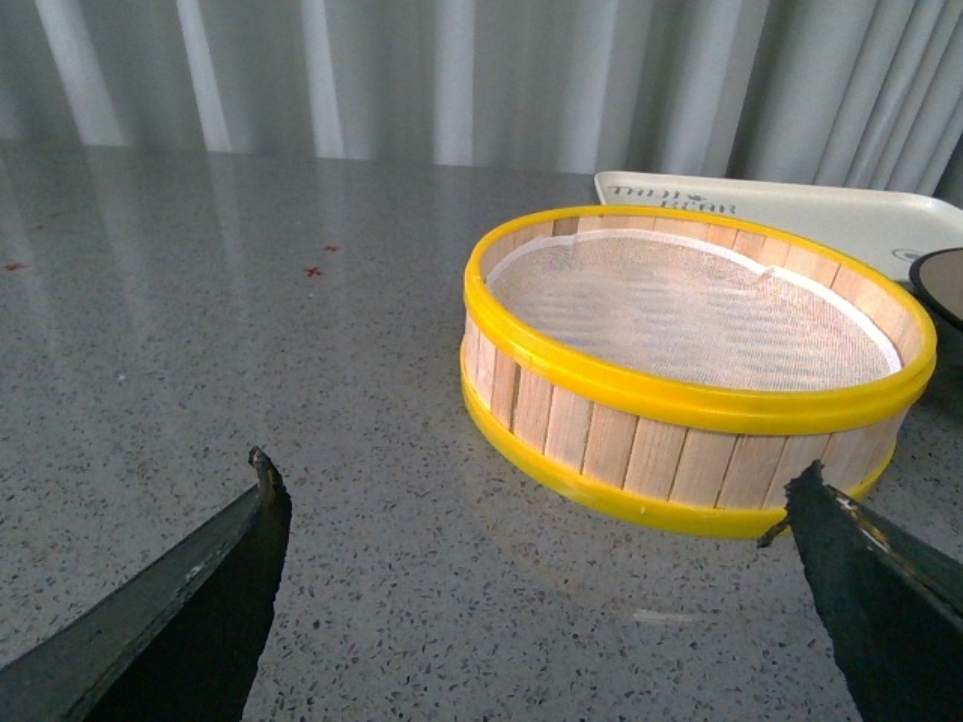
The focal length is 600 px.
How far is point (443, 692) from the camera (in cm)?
18.0
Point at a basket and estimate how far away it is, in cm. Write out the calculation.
Pixel: (653, 450)
Endpoints: (466, 319), (900, 421)
Size in the image = √((900 − 466)² + (421 − 319)²) = 446 px
True size ≈ 18.2 cm
Depth = focal length × true size / size in the image = 600 × 18.2 / 446 = 24.5 cm
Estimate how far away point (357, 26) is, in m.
0.639
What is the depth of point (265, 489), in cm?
9.0
